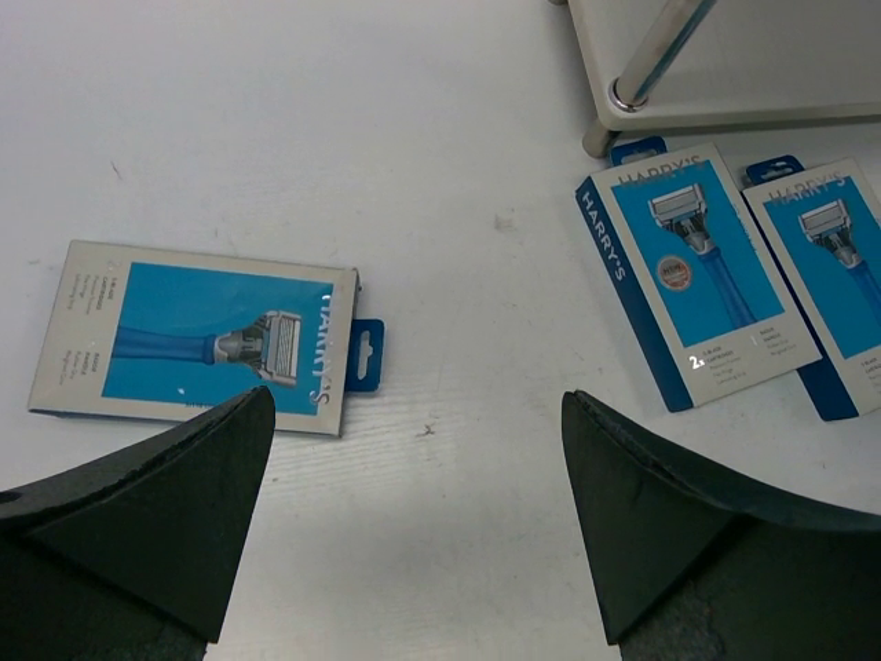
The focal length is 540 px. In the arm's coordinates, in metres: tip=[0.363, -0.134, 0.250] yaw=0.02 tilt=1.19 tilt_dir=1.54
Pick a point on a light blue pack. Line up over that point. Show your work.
Light blue pack: at (710, 309)
Where the gripper would land: (390, 460)
Offset right in the picture ≈ 0.227 m
Offset up in the picture ≈ 0.109 m
Picture right, in the arm's axes = (cos(yaw), sin(yaw)) = (cos(0.02), sin(0.02)) = (1.000, 0.020)
Picture up, in the arm's axes = (-sin(yaw), cos(yaw)) = (-0.020, 1.000)
Move = offset right * picture right + offset up * picture up = 0.227 * (1.000, 0.020) + 0.109 * (-0.020, 1.000) = (0.225, 0.114) m
New position = tip + move = (0.363, -0.134) + (0.225, 0.114) = (0.588, -0.020) m
Distance to move = sqrt(0.225^2 + 0.114^2) = 0.252 m
Already lined up (within 0.02 m)? 0.252 >= 0.02, so no
